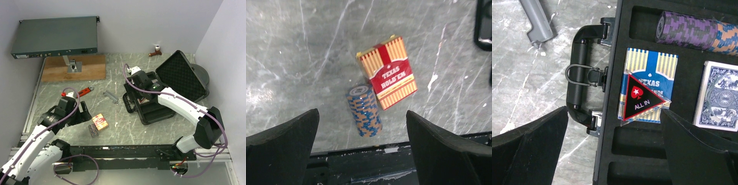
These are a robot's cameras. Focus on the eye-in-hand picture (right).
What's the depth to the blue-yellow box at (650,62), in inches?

about 8.8 inches

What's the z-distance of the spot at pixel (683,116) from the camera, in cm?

about 24.6 centimetres

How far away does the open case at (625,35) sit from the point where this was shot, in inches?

about 8.8 inches

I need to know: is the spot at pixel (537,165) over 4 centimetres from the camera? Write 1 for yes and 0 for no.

1

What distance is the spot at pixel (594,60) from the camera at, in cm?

about 27.9 centimetres

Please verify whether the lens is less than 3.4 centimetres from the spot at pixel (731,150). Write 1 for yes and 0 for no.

0

